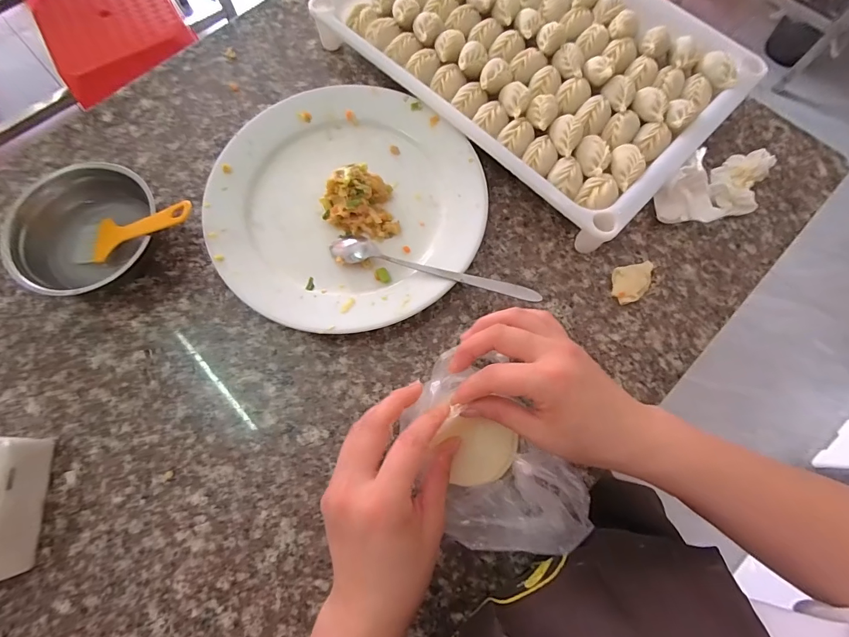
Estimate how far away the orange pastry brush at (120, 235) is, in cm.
33.5
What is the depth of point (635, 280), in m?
0.345
